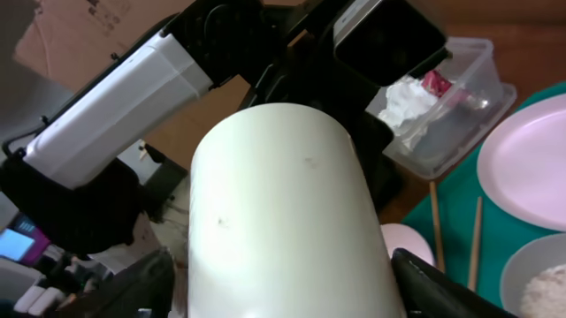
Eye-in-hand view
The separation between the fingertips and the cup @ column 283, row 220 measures 23 millimeters.
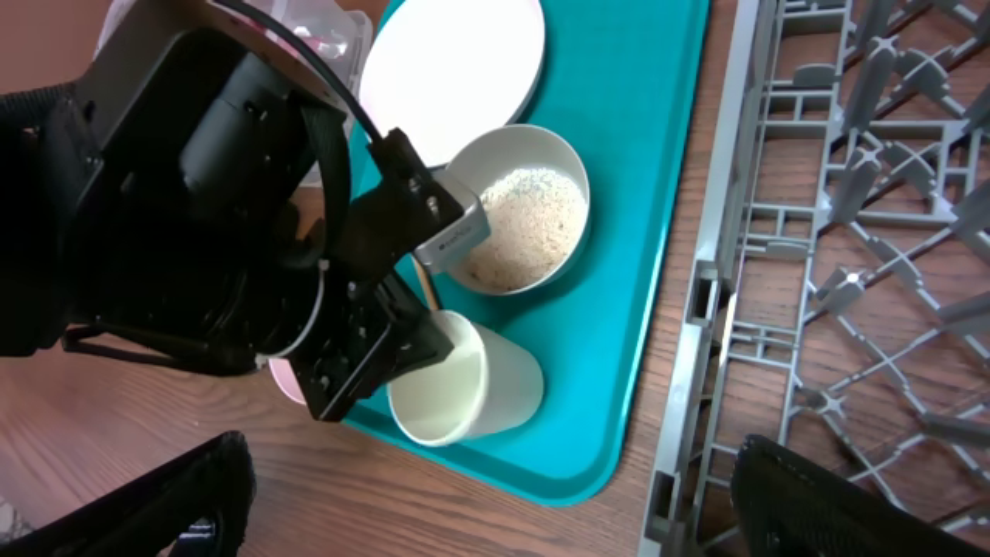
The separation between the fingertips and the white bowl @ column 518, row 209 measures 293 millimeters.
